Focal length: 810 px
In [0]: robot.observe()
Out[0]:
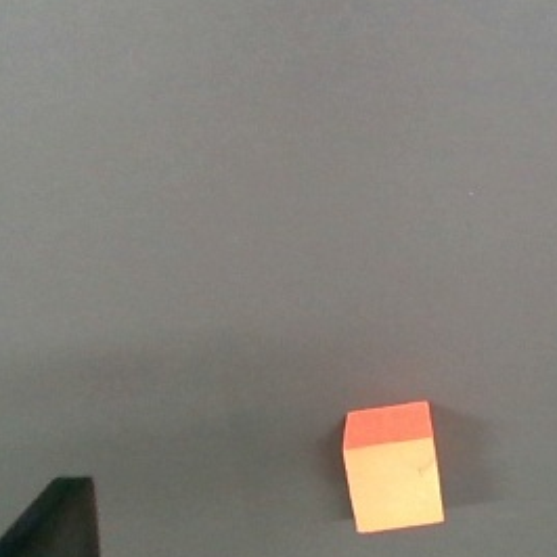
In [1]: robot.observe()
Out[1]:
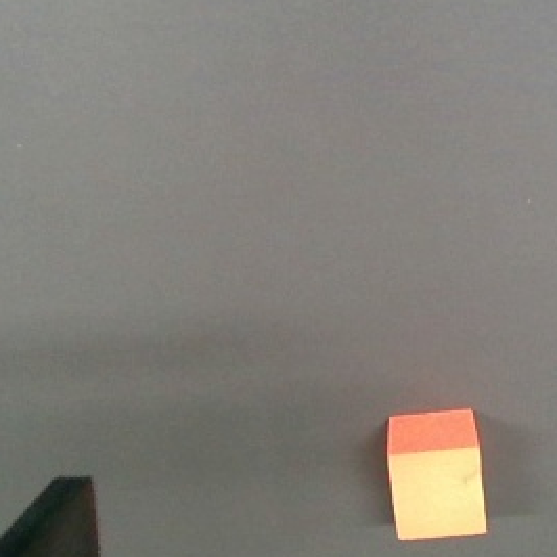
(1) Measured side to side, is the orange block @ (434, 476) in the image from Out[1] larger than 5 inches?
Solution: No.
